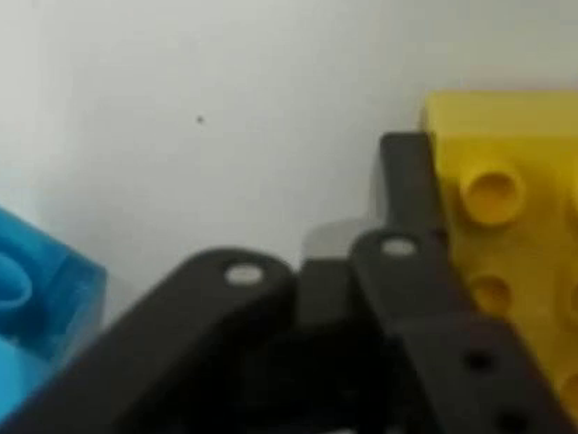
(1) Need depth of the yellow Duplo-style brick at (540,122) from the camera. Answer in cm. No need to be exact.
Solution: I'd estimate 15 cm.
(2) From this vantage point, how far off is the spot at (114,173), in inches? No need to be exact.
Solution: 7 in, roughly.
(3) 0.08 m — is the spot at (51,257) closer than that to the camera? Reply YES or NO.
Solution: NO
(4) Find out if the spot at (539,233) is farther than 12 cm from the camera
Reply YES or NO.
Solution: YES
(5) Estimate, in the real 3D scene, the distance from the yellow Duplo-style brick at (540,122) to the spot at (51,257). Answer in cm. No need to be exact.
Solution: Roughly 9 cm.
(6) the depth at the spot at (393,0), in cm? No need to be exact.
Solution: That's 16 cm.
